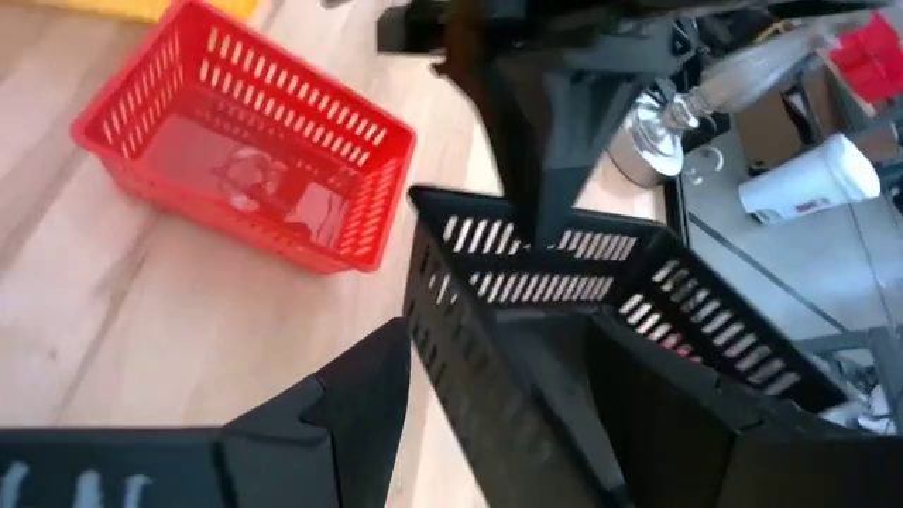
Would you need to add to the black basket at x=618, y=265's x-coordinate to reach the centre's x?
no
If each half of the frame held a separate inventory, which half's inventory, right or left, would contain the top red perforated plastic basket at x=223, y=131?
left
